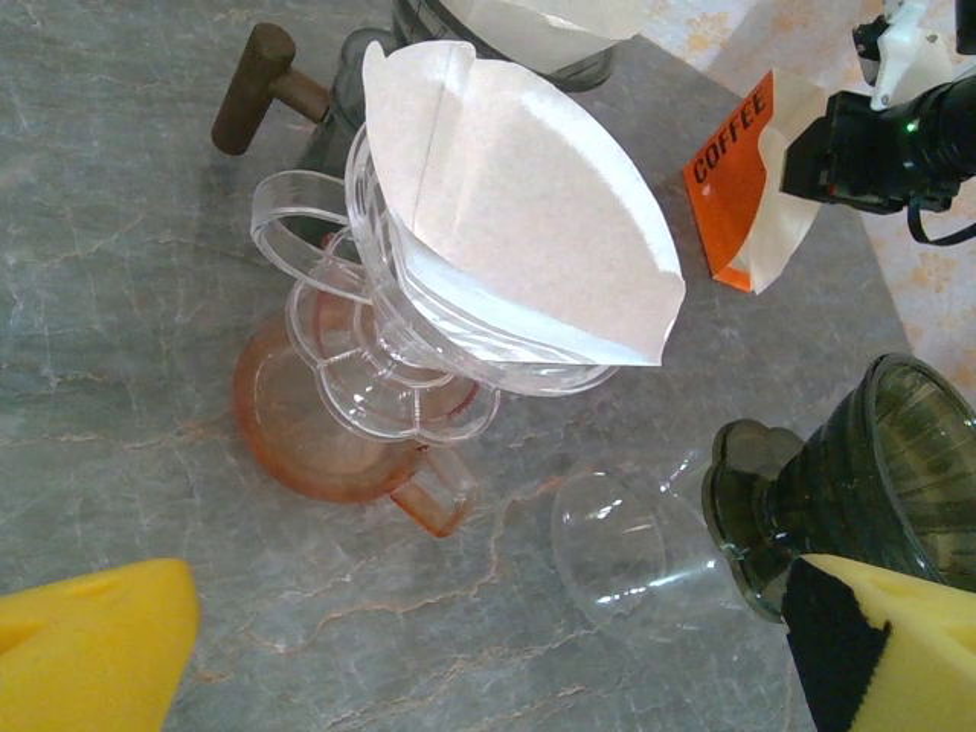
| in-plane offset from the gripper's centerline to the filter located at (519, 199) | 1 cm to the right, 4 cm up |
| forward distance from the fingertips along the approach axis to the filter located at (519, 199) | 11 cm |
